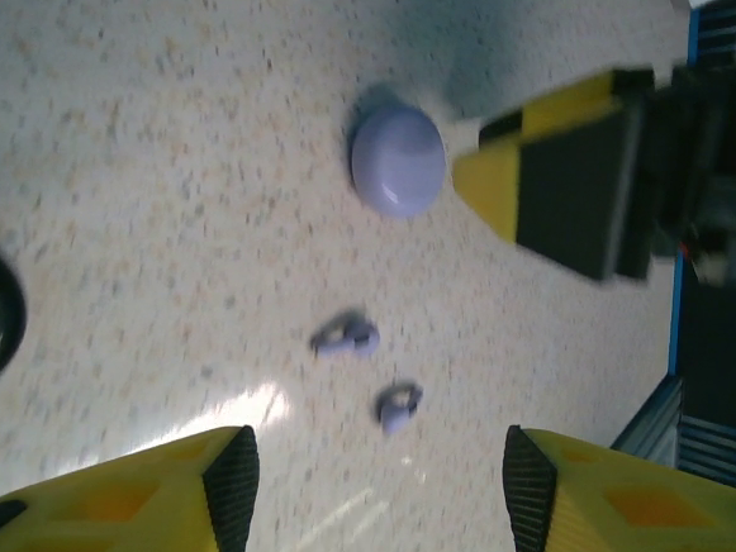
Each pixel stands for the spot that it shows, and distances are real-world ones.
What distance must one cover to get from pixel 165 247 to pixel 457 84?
173mm

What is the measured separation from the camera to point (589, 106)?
21.2cm

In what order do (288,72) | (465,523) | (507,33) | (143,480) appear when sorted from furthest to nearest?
(465,523)
(507,33)
(288,72)
(143,480)

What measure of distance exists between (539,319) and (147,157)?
0.286 m

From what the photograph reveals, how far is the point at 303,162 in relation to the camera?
0.196 meters

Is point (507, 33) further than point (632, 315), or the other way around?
point (632, 315)

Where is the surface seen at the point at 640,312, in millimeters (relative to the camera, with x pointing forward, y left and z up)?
(511, -286, -38)

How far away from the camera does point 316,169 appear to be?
20.0 cm

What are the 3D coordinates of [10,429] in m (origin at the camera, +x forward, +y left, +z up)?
(0.140, 0.101, -0.044)

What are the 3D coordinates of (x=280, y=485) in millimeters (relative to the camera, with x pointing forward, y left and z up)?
(210, 37, -89)

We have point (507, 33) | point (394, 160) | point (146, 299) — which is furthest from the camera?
point (507, 33)

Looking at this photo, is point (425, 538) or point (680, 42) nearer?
point (425, 538)

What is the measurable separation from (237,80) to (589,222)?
0.129 metres

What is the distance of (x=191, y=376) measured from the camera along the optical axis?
0.575 ft

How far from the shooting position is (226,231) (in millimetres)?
177

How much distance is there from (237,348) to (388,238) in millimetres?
88

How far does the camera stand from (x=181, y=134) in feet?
0.530

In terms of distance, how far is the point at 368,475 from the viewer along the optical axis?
0.247 metres

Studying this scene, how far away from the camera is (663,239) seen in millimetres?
169

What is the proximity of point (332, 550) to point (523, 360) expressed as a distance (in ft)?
0.596

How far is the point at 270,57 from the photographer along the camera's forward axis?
0.590ft

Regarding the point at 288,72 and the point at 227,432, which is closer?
the point at 227,432

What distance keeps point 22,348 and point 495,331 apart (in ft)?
0.824
